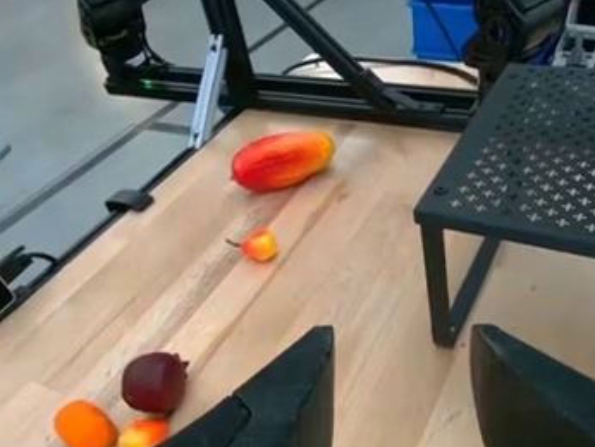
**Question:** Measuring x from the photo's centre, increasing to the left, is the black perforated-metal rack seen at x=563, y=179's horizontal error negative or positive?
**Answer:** negative

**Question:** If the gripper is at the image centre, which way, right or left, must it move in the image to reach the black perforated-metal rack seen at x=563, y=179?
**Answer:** right

